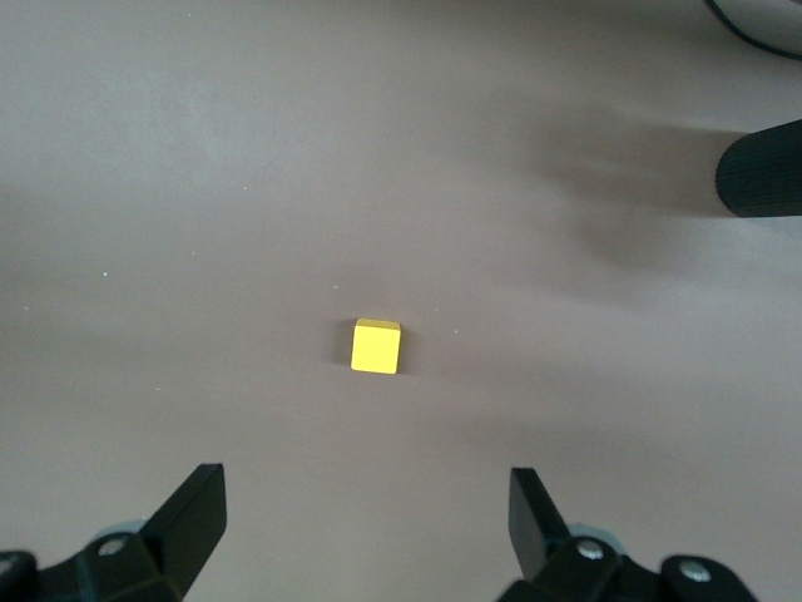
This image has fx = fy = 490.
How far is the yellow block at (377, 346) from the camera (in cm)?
53.4
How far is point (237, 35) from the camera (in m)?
0.527
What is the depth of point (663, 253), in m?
0.573
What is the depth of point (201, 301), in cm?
56.8
